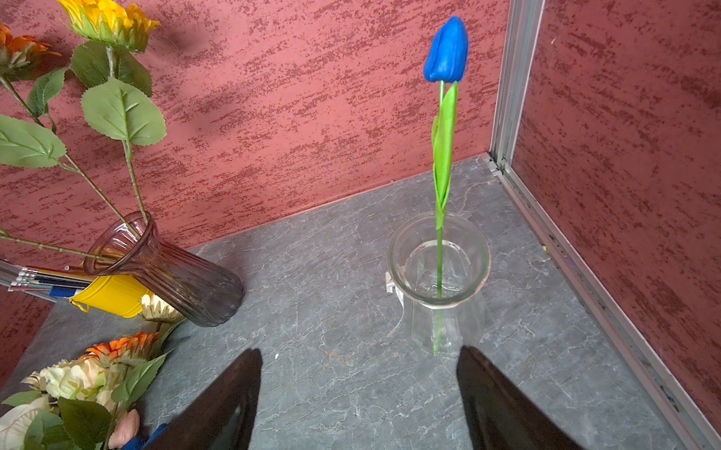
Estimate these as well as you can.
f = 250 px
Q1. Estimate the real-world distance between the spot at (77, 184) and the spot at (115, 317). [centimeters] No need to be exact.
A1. about 28 cm

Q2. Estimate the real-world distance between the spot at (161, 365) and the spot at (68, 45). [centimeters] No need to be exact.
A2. about 49 cm

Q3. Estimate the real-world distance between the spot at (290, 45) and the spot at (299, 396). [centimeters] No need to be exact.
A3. about 48 cm

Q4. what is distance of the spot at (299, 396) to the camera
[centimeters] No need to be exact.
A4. about 37 cm

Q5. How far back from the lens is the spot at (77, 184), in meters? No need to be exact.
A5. about 0.49 m

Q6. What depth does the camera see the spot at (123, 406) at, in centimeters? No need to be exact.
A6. about 41 cm

